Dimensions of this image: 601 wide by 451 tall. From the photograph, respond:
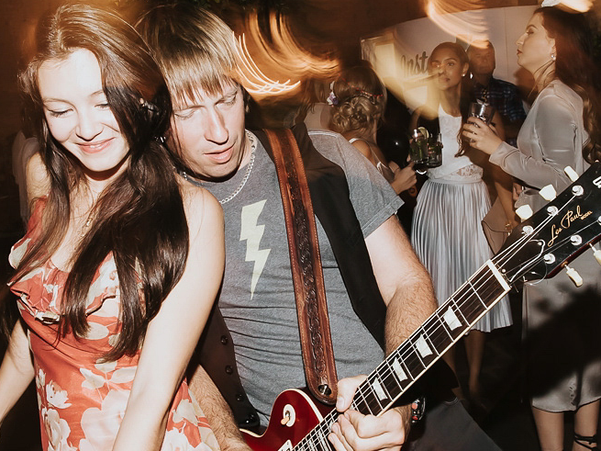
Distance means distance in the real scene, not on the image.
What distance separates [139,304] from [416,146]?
9.25 feet

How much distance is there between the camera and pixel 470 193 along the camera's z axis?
3936 millimetres

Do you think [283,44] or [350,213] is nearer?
[350,213]

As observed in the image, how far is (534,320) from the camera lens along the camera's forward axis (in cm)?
271

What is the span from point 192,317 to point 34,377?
1.99 feet

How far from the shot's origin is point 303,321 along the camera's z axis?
156 centimetres

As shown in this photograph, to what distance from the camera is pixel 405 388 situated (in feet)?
4.42

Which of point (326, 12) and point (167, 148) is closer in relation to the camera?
point (167, 148)

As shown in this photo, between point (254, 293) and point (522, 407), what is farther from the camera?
point (522, 407)

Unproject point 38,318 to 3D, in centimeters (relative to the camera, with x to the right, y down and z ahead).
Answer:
(-55, 19, 130)

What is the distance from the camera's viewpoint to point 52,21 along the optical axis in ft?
3.99

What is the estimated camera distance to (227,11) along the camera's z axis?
314 cm

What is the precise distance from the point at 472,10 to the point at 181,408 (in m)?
6.59

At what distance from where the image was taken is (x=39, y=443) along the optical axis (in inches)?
152

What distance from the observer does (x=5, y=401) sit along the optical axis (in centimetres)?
157

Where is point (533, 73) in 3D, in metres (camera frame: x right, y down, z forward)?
(1.16, -0.76, 3.03)

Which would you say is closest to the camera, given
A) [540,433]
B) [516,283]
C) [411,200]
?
[516,283]

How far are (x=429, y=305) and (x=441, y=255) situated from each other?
2.41m

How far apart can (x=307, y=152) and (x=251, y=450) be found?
2.57ft

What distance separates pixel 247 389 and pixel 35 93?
0.96 meters

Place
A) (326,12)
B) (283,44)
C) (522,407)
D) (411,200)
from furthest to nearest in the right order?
(326,12), (283,44), (411,200), (522,407)

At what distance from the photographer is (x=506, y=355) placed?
15.3 feet

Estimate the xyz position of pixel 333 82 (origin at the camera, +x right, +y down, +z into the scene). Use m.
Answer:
(0.23, -1.01, 4.29)
